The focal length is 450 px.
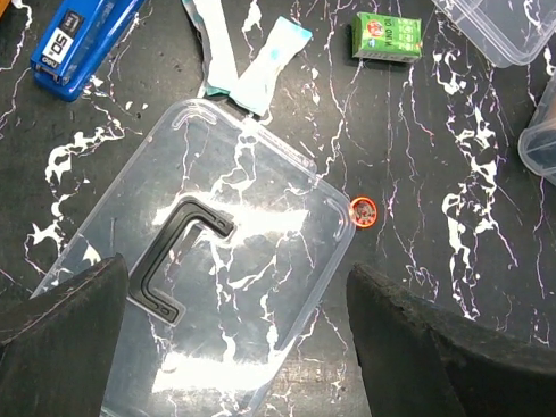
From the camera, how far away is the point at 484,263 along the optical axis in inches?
15.79

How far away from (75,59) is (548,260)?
43.0 centimetres

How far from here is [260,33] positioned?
367 mm

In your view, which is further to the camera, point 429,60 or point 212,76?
point 429,60

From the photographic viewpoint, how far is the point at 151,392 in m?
0.300

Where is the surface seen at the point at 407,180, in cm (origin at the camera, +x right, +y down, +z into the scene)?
(10.9, -2.4, 38.9)

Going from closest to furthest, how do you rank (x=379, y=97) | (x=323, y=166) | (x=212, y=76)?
(x=212, y=76) → (x=323, y=166) → (x=379, y=97)

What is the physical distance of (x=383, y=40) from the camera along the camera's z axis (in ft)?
1.234

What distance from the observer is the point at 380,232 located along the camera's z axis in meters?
0.373

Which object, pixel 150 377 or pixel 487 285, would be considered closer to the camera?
pixel 150 377

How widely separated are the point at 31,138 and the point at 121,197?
0.245 feet

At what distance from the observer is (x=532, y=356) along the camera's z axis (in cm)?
7.7

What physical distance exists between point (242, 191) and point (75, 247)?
0.419 feet

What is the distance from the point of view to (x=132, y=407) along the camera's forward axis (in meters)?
0.294

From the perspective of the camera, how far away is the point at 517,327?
0.402 m

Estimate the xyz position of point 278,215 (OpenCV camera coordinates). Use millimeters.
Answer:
(0, 5, 348)

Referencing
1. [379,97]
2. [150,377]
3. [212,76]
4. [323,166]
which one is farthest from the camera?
[379,97]

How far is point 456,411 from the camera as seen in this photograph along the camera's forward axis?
2.98 inches

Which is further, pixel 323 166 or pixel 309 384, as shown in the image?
pixel 323 166

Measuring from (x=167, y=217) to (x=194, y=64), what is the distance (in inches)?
5.01

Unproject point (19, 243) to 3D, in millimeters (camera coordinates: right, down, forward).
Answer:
(-175, 24, 287)

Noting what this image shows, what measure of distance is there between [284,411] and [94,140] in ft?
0.797

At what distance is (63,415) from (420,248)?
1.095 ft
